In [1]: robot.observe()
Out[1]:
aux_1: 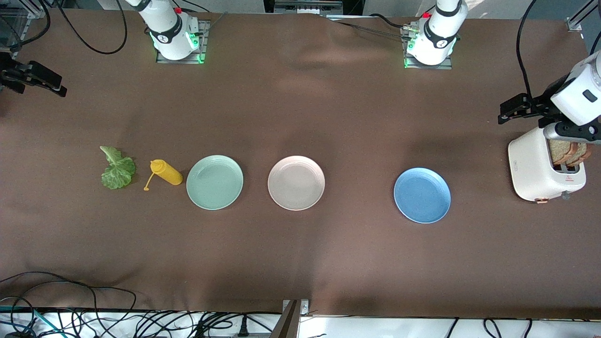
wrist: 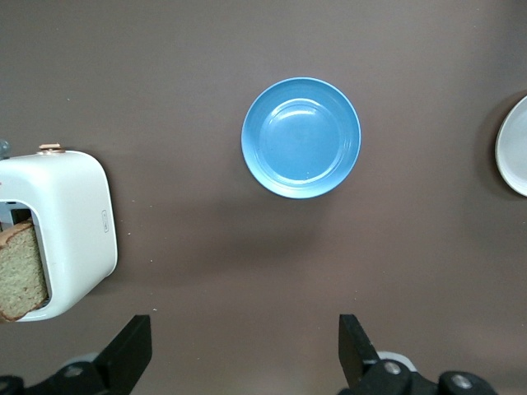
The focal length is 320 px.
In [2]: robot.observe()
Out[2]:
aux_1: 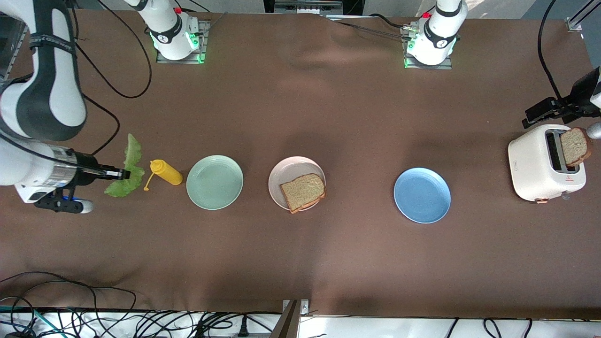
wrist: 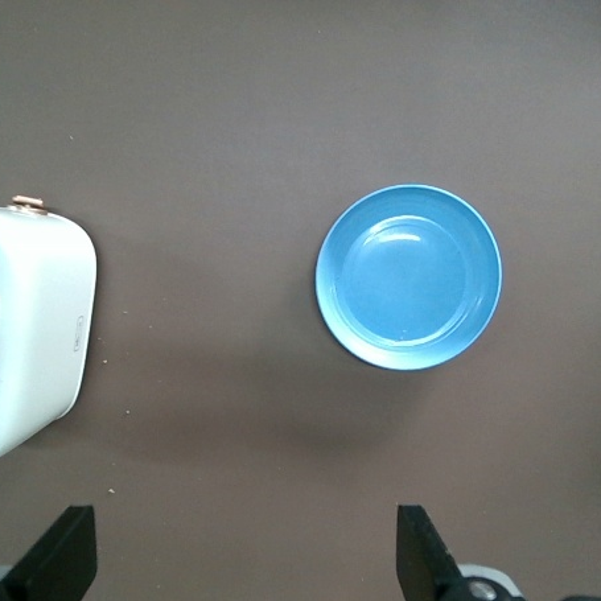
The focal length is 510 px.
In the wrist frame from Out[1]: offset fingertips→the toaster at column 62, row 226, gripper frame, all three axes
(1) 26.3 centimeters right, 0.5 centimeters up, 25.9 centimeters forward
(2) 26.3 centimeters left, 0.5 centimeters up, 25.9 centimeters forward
(2) 26.3 centimeters left, 0.5 centimeters up, 25.9 centimeters forward
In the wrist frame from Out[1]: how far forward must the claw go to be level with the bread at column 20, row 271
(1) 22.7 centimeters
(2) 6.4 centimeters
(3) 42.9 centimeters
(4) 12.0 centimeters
(1) 22.7 centimeters
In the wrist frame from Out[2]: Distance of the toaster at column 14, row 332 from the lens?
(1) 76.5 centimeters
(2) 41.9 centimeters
(2) 41.9 centimeters
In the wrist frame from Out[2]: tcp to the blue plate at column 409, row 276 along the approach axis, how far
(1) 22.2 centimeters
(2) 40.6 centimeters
(2) 40.6 centimeters
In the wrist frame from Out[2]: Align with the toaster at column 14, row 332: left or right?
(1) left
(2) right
(1) left
